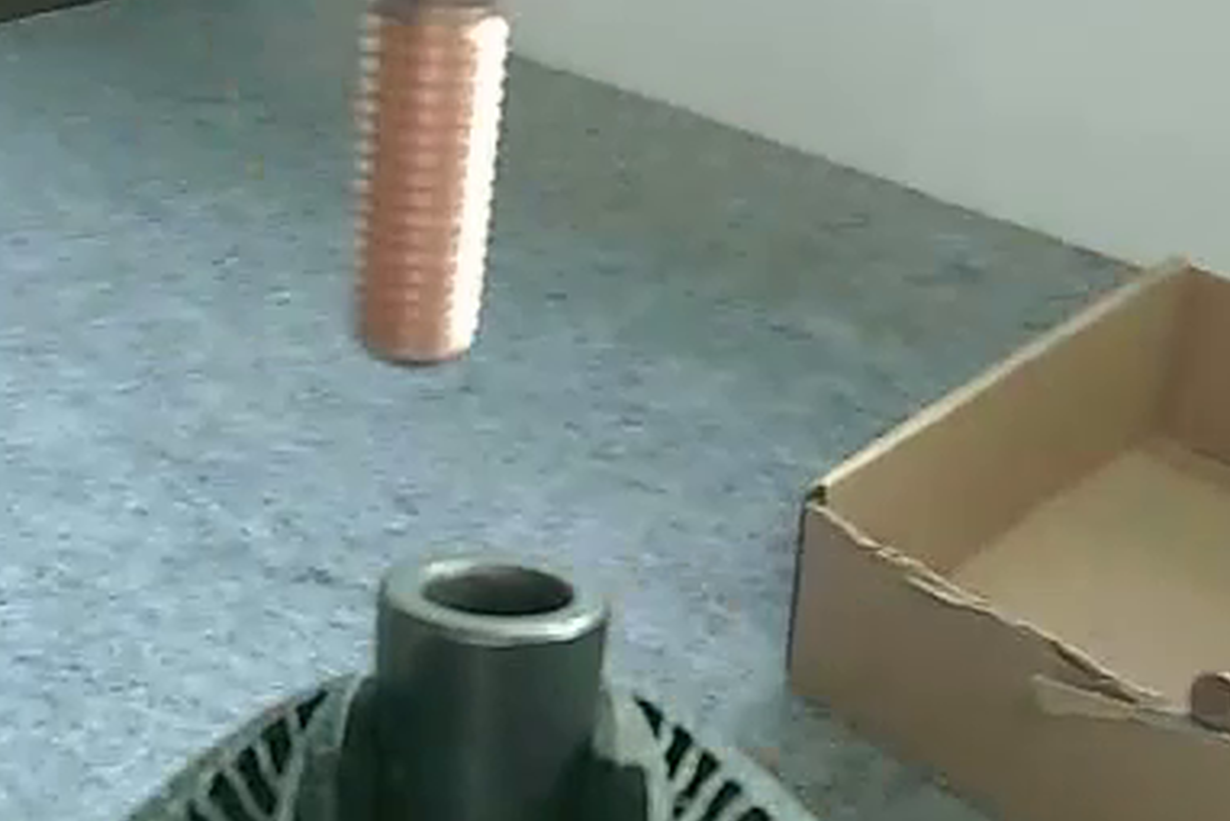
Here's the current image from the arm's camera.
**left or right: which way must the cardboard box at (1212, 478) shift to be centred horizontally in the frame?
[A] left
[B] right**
[A] left

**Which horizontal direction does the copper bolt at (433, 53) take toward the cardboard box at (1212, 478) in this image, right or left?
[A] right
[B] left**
[A] right

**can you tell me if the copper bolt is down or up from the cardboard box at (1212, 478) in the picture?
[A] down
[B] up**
[B] up

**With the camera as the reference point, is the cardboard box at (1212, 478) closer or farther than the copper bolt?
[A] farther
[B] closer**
[A] farther

